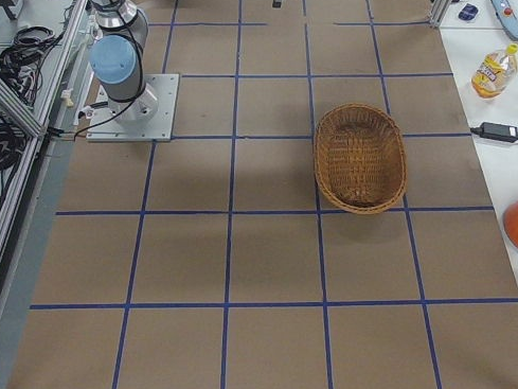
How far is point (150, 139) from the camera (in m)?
1.179
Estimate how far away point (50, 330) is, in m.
0.919
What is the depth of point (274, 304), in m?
0.947
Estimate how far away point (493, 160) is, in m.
1.223
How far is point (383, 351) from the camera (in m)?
0.892
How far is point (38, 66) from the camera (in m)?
2.184
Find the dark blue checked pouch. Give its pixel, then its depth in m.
(469, 11), 1.522 m
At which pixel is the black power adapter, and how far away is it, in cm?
(498, 131), 125.3 cm
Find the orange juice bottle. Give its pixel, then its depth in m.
(497, 71), 1.260 m
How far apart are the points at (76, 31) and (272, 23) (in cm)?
154.8
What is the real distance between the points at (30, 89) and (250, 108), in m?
1.492
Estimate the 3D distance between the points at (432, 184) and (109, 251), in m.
0.896
